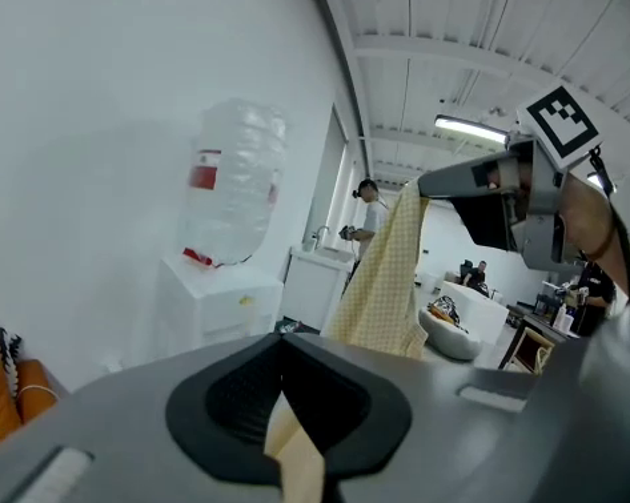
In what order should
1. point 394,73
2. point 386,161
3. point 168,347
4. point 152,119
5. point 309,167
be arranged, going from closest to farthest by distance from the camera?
point 152,119 → point 168,347 → point 309,167 → point 394,73 → point 386,161

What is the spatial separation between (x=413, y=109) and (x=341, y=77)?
48.34 inches

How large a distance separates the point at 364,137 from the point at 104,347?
3.991 m

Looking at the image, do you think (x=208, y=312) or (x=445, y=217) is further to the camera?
(x=445, y=217)

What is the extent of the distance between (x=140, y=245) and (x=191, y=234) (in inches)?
8.75

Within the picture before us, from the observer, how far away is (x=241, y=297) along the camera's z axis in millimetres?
478

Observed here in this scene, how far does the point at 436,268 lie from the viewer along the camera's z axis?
5.182 m

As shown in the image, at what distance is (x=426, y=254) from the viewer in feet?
17.155

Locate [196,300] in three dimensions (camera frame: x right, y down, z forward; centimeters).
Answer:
(-24.8, 10.8, 37.9)

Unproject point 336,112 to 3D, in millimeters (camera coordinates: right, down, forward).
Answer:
(322, -1747, 2244)

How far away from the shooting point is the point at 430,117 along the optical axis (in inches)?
96.57

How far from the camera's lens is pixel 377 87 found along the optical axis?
2086mm

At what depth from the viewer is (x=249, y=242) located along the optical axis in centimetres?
54.0

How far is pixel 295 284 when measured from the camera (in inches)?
66.58

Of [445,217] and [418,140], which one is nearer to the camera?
[418,140]

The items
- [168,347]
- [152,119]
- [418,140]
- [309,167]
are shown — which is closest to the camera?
[152,119]

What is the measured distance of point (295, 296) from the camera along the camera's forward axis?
169.8 centimetres

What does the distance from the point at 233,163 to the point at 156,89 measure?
0.370 m

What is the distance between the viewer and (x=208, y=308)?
40.5 centimetres

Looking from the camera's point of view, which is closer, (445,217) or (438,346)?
(438,346)

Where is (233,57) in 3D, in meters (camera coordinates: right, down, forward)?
(-0.299, -0.790, 0.565)

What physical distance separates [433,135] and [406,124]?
524 millimetres

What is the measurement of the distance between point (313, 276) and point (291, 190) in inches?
27.76
